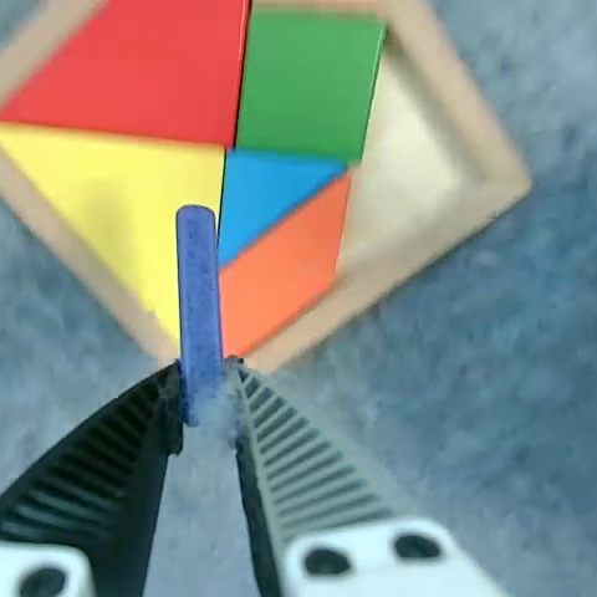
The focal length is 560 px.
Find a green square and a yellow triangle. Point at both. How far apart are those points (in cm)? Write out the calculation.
Green square: at (311, 81), depth ≈ 15.1 cm
Yellow triangle: at (120, 205), depth ≈ 16.7 cm
Offset in the image plane ≈ 6.2 cm
Depth offset = 16.7 − 15.1 = 1.6 cm
Straight-line distance = √(offset in the image plane² + depth offset²) = √(6.2² + 1.6²) = 6.4 cm
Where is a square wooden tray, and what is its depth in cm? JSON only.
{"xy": [498, 187], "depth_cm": 15.9}
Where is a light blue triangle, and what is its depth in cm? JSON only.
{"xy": [268, 200], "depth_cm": 16.2}
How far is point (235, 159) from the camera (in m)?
0.16
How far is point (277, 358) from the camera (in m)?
0.18
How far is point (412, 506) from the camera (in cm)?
8.6
